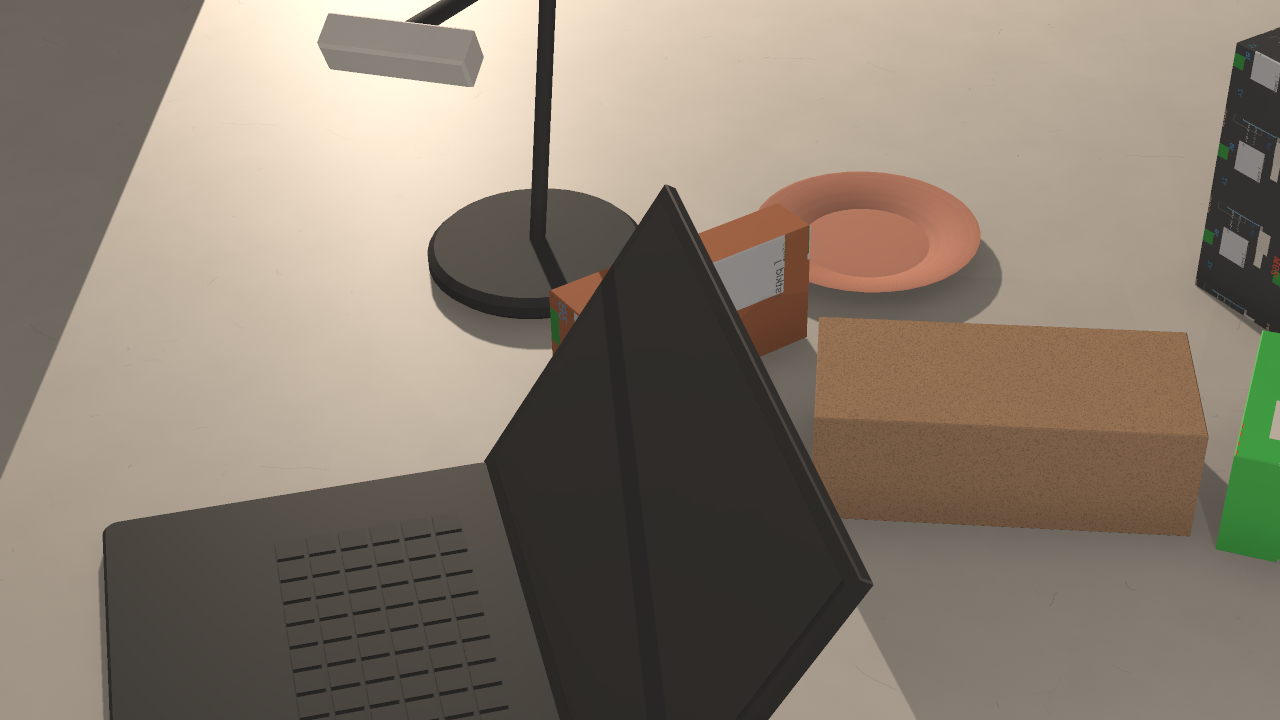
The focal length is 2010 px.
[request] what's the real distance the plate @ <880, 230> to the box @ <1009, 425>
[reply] 1.1 ft
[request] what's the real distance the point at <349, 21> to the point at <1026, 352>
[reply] 1.5 ft
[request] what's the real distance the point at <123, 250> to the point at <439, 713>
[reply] 1.8 ft
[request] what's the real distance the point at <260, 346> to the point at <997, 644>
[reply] 1.8 ft
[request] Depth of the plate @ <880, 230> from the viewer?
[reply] 4.9 ft
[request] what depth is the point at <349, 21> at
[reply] 3.8 ft
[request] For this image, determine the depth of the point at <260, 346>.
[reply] 4.6 ft
